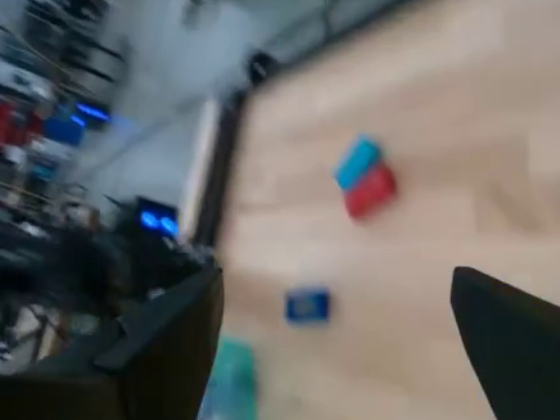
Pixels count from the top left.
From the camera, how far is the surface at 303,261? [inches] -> 21.2 inches.
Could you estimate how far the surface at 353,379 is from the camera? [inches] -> 16.5 inches.
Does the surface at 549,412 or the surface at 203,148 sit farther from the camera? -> The surface at 203,148.
